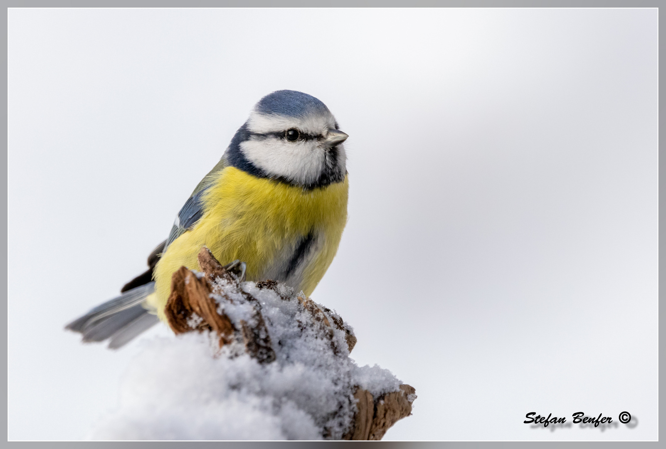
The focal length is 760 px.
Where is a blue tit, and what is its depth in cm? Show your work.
Position in the image: (247, 214)
Edges: (84, 340), (344, 132)
Apparent size = sqrt((344 - 84)**2 + (340 - 132)**2) = 333 px
Real size ~ 10.9 cm
Distance from the camera = focal length * real size / apparent size = 760 * 10.9 / 333 = 24.9 cm
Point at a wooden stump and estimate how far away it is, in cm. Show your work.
Position in the image: (257, 339)
Edges: (173, 275), (409, 415)
Apparent size = sqrt((409 - 173)**2 + (415 - 275)**2) = 274 px
Real size ~ 6.9 cm
Distance from the camera = focal length * real size / apparent size = 760 * 6.9 / 274 = 19.1 cm
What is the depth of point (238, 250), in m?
0.240
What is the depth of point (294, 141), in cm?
24.8
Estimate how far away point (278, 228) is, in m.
0.239
